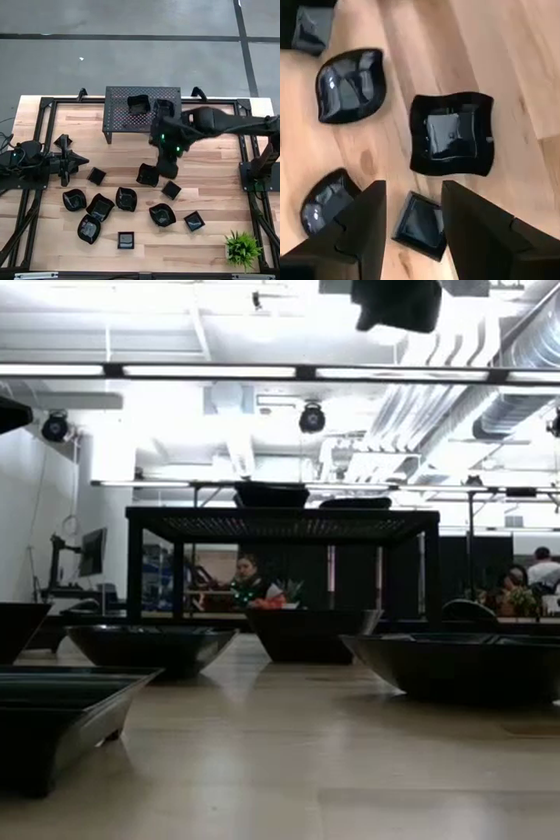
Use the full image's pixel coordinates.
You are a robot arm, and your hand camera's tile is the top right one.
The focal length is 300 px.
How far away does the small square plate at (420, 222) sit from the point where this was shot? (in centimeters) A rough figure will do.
35cm
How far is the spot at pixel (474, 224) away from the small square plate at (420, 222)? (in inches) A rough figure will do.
11in
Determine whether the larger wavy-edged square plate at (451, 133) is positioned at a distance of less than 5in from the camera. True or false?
false
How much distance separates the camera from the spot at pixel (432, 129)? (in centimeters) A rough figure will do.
34cm
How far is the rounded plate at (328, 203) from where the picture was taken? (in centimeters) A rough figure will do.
35cm
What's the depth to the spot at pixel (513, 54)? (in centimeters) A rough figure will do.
35cm
